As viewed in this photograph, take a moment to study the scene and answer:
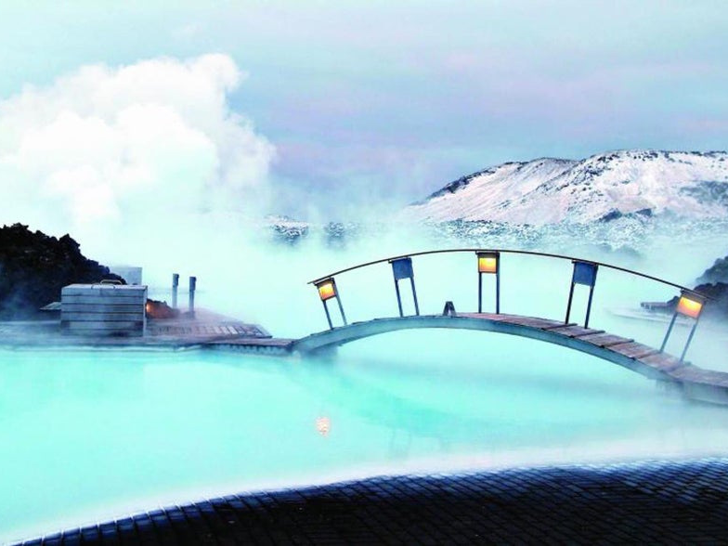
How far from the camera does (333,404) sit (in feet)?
34.6

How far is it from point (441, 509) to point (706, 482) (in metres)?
2.07

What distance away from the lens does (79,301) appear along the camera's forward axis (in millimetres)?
14174

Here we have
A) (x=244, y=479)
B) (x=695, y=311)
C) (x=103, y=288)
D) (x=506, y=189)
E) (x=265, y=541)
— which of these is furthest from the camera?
(x=506, y=189)

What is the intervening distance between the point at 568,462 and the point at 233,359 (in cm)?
718

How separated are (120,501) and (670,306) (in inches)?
694

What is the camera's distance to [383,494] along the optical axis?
5.55 m

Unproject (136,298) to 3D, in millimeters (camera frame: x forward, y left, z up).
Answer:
(14287, 3681, -414)

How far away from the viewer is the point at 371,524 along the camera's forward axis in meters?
4.83

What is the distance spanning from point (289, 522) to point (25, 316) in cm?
1371

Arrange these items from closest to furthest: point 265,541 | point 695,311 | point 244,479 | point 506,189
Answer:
point 265,541, point 244,479, point 695,311, point 506,189

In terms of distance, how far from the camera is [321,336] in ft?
42.4

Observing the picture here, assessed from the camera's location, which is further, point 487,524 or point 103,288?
point 103,288

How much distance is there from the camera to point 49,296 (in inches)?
692

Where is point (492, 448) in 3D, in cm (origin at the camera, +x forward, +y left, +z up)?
(823, -120, -163)

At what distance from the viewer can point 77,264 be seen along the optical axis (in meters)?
18.8

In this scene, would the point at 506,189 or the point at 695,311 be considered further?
the point at 506,189

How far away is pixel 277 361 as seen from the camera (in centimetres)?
1307

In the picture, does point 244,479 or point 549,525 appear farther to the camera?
point 244,479

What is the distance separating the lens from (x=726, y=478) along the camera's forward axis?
6164mm

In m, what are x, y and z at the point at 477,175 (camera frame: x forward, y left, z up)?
(67.10, -8.65, 7.38)

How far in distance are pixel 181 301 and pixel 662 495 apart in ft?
61.9

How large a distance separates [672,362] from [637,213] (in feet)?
139
